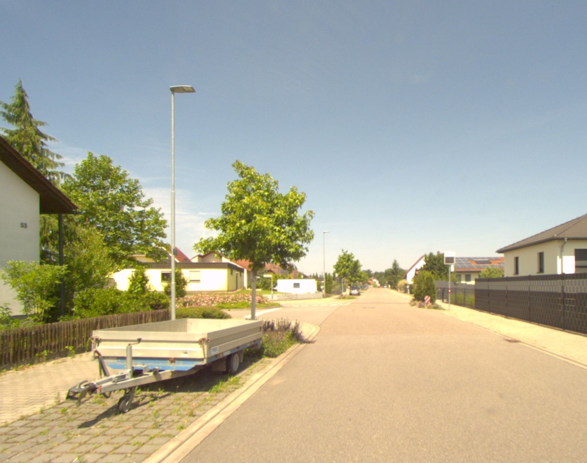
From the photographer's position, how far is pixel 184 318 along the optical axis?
16754mm

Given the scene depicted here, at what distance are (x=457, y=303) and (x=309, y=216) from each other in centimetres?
2083

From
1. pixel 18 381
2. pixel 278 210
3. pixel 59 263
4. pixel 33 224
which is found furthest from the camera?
pixel 59 263

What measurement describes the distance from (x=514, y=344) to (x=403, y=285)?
69314 millimetres

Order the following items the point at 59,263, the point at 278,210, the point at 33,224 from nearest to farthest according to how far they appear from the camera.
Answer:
1. the point at 278,210
2. the point at 33,224
3. the point at 59,263

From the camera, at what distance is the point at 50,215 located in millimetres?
12706

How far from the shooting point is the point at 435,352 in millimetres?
8278

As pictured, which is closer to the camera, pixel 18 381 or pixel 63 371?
pixel 18 381

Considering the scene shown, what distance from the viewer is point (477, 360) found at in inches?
288

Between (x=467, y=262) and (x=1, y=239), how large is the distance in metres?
50.5

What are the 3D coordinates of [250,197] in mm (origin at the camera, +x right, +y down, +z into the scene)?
(-919, -792, 9591)

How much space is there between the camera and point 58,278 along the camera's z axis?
971 centimetres

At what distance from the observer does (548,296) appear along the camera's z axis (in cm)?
1103

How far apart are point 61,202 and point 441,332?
1262cm

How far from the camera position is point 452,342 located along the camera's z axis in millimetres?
9730

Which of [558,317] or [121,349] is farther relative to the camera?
[558,317]

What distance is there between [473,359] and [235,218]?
249 inches

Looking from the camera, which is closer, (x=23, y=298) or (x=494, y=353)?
(x=494, y=353)

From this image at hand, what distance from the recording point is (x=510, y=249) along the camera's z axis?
27.4m

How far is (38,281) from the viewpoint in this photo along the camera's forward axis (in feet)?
31.5

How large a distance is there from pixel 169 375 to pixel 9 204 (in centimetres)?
859

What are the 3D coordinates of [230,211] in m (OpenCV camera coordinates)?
(-1.37, -0.44, 9.44)

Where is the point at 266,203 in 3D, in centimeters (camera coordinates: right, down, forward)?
(-52, -64, 953)
